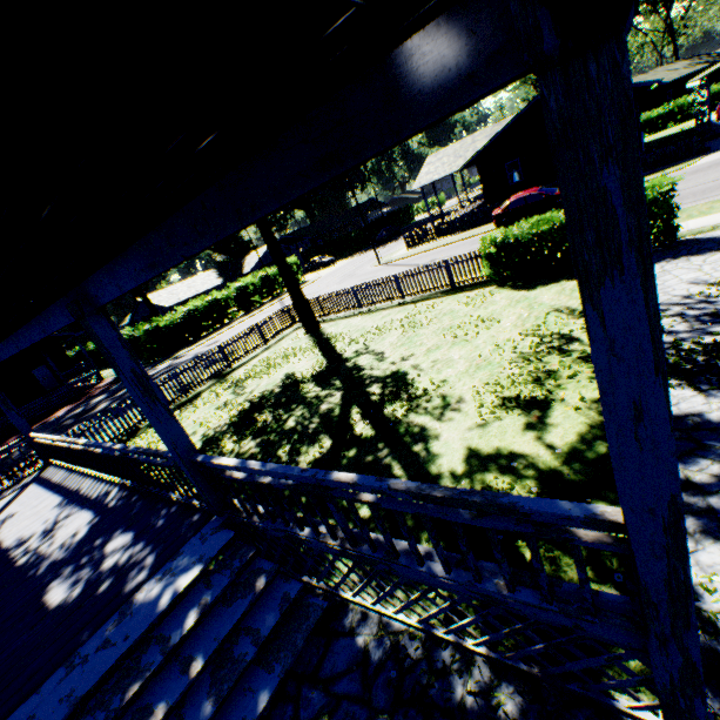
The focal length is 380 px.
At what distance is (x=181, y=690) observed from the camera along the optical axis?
3601 mm

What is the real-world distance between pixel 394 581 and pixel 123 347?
159 inches

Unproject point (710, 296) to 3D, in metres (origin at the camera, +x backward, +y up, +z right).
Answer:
(-7.51, 1.27, 7.06)

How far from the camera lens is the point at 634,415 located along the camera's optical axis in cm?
158

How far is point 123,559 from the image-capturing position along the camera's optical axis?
5.40 meters

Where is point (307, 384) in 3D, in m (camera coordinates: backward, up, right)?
(-12.13, -0.81, -1.70)

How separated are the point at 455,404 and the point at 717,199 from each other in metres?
12.9

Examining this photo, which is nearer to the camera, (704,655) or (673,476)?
(673,476)

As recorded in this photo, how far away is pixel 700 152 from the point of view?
68.7 ft

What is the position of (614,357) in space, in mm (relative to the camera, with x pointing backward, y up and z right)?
(-1509, 8, 1031)

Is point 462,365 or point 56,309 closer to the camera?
point 56,309

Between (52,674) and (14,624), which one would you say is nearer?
(52,674)

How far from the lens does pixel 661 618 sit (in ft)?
6.67

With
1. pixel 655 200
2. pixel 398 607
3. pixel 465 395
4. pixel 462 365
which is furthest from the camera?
pixel 655 200

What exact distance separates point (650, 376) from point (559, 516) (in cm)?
107

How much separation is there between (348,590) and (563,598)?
2.88 meters

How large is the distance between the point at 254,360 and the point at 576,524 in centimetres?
1732

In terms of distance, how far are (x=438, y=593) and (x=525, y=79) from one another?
86.8 m

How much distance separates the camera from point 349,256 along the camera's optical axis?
175 feet

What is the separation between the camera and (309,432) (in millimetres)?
8944

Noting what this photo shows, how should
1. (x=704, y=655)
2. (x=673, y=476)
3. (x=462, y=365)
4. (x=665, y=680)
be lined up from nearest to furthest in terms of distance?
1. (x=673, y=476)
2. (x=665, y=680)
3. (x=704, y=655)
4. (x=462, y=365)

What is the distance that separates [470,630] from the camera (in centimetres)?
344

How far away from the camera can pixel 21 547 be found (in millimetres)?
7071
